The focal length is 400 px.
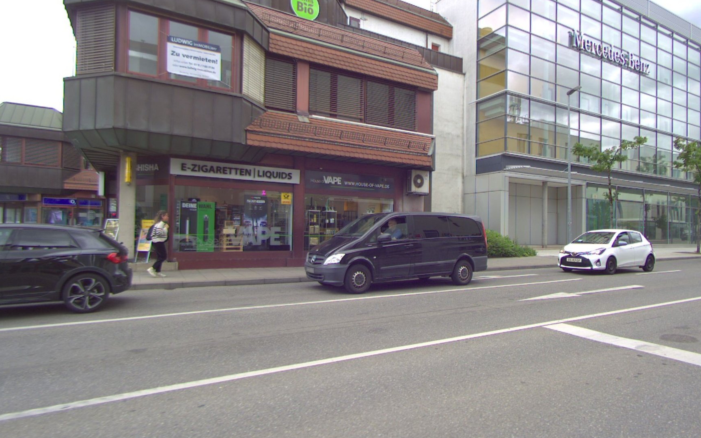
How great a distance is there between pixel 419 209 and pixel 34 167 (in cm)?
2661

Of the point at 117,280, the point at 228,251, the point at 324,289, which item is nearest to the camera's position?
the point at 117,280

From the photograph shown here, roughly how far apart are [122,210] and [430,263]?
8.70 metres

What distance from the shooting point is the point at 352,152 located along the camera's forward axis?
44.8 ft

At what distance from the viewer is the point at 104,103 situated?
10301 millimetres

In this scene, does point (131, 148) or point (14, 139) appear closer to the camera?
point (131, 148)

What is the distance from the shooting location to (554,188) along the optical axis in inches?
1093

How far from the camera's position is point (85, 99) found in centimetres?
1047

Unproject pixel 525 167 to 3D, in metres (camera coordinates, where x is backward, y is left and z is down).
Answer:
(-21.92, -9.74, -2.76)

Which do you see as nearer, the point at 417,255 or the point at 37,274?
the point at 37,274

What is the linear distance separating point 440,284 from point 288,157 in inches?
263

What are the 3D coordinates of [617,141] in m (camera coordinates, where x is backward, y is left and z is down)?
(-20.77, -14.19, -3.96)

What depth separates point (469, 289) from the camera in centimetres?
926

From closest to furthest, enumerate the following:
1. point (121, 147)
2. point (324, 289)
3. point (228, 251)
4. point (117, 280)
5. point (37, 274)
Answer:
point (37, 274) < point (117, 280) < point (324, 289) < point (121, 147) < point (228, 251)

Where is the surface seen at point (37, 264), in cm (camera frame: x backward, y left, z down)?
(-659, 502, 71)

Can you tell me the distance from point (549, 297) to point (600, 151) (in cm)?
1598

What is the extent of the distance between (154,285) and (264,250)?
4.27m

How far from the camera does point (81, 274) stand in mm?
6863

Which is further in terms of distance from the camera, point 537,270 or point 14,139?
point 14,139

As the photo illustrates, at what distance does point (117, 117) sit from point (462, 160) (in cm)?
1988

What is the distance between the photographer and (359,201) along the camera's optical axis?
1804cm

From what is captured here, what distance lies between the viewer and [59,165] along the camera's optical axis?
28.2m

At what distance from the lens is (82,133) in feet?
35.1
